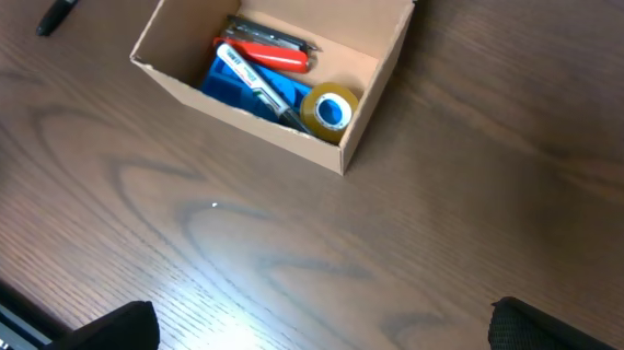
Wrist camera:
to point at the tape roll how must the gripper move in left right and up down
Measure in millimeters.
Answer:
right 7 mm / up 10 mm
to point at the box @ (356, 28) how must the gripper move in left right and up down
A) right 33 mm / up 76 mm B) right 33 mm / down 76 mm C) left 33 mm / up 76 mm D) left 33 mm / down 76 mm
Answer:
A
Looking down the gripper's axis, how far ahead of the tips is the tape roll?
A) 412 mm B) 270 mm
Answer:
B
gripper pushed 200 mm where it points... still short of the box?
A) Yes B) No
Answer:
A
